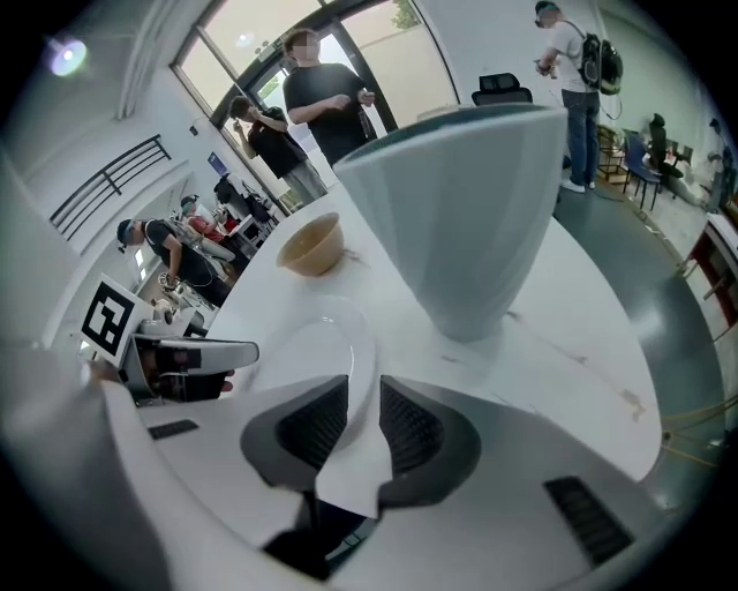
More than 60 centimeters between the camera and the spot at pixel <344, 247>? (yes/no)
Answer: no
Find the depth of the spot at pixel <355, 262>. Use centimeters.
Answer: approx. 23.2 centimeters
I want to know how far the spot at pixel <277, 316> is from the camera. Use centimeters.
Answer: approx. 24.5 centimeters
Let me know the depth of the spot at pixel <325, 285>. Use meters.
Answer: approx. 0.232 meters
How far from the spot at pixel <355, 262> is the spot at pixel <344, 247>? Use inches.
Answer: approx. 2.0 inches
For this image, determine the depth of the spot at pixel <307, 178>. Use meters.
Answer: approx. 1.528 meters
